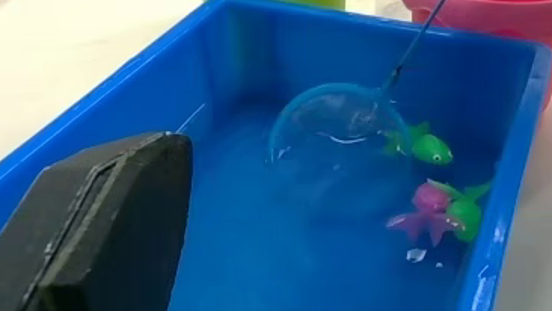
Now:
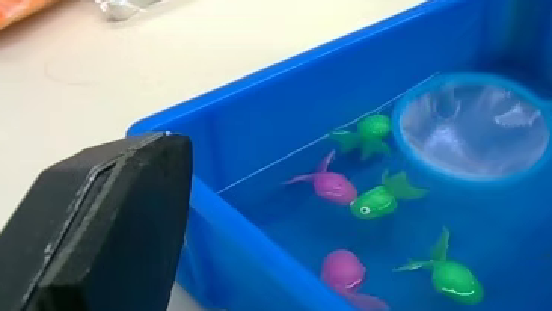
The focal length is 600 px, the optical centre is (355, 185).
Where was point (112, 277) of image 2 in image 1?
on the gripper
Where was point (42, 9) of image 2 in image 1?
out of view
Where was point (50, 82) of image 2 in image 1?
out of view
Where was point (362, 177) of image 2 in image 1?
hidden
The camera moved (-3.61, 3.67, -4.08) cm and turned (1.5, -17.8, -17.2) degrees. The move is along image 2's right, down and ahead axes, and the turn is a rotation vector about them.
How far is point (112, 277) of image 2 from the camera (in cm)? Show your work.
Match in image 1: it moves with the camera, so can't triangulate
Depth by eye ≈ 6.4 cm
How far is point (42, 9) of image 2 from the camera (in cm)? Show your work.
Match in image 1: out of view, so can't triangulate
Depth by eye ≈ 49.6 cm
